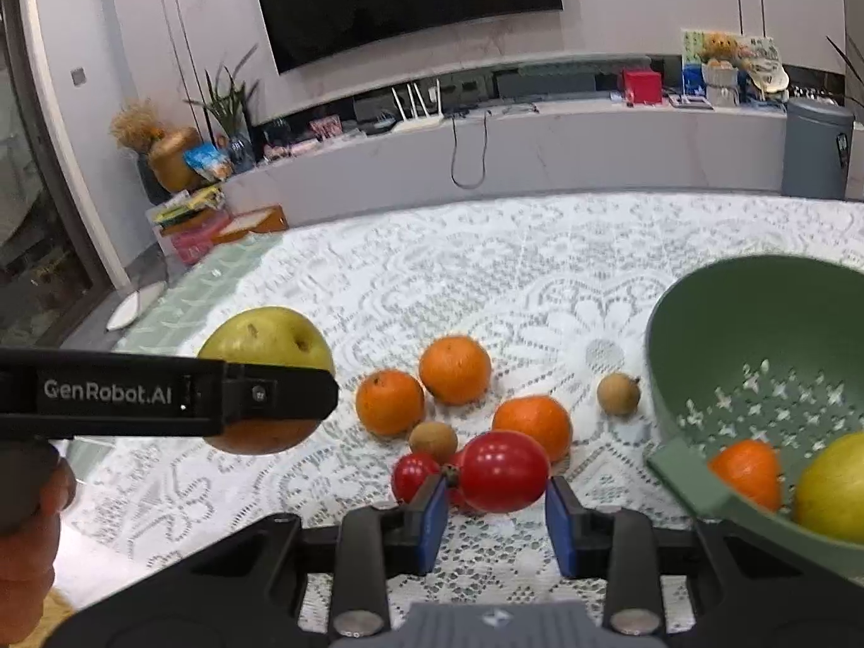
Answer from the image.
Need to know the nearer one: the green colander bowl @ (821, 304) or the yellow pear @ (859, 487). yellow pear
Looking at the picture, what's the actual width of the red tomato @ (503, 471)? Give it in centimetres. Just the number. 2.9
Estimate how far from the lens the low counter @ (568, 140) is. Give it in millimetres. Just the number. 1526
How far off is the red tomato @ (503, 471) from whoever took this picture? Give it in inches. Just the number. 5.4
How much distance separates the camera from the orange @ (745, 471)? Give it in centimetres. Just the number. 18.8
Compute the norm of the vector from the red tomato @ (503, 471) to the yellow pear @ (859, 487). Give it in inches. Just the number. 6.1
